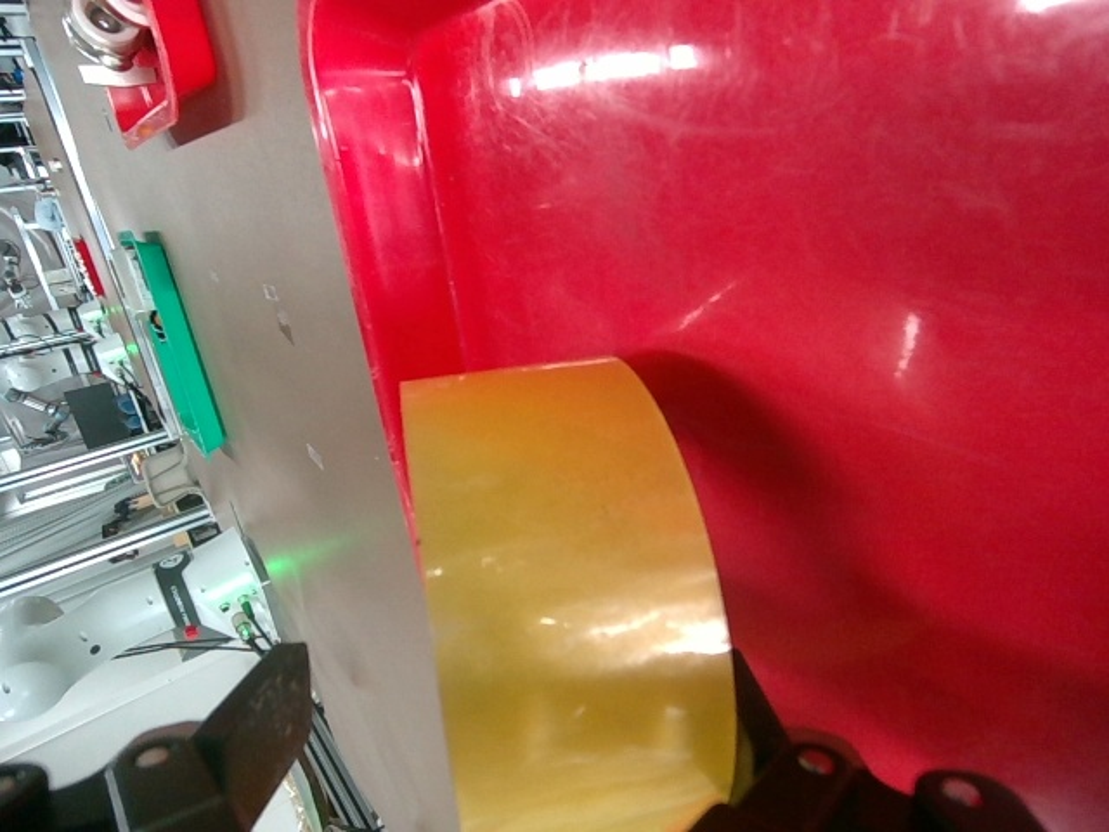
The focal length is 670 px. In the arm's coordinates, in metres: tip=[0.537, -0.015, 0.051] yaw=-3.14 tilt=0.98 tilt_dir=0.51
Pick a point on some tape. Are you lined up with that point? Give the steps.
Tape: pixel (555, 572)
Spot straight below the gripper: (668, 567)
Error right in the picture ≈ 0.028 m, after correcting for the viewing angle (in raw pixels, the point is left of the landing spot)
Error up in the picture ≈ 0.056 m
Picture right, in the arm's axes = (cos(yaw), sin(yaw)) = (cos(-3.14), sin(-3.14)) = (-1.000, -0.002)
Picture up, in the arm's axes = (-sin(yaw), cos(yaw)) = (0.002, -1.000)
Move = error right × picture right + error up × picture up = 0.028 × (-1.000, -0.002) + 0.056 × (0.002, -1.000) = (-0.028, -0.056) m
Goal = tip + move = (0.537, -0.015) + (-0.028, -0.056) = (0.509, -0.071) m
Length of the move = √((-0.028)² + (-0.056)²) = 0.063 m
Lined up (within 0.02 m)? 0.063 ≥ 0.02, so no
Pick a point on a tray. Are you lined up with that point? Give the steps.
Tray: pixel (782, 262)
Spot straight below the gripper: (668, 567)
Error right in the picture ≈ 0.021 m
Error up in the picture ≈ 0.095 m
Picture right, in the arm's axes = (cos(yaw), sin(yaw)) = (cos(-3.14), sin(-3.14)) = (-1.000, -0.002)
Picture up, in the arm's axes = (-sin(yaw), cos(yaw)) = (0.002, -1.000)
Move = error right × picture right + error up × picture up = 0.021 × (-1.000, -0.002) + 0.095 × (0.002, -1.000) = (-0.021, -0.095) m
Goal = tip + move = (0.537, -0.015) + (-0.021, -0.095) = (0.516, -0.110) m
Length of the move = √((-0.021)² + (-0.095)²) = 0.097 m
Lined up (within 0.02 m)? 0.097 ≥ 0.02, so no
